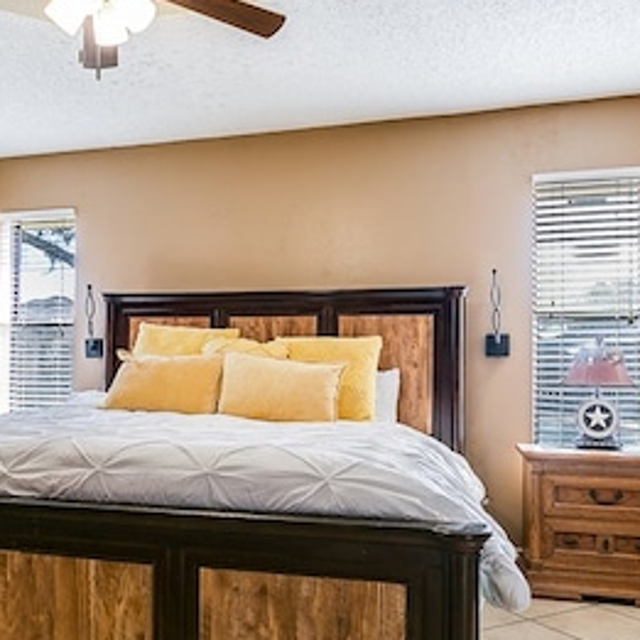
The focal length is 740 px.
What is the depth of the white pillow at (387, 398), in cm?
403.5
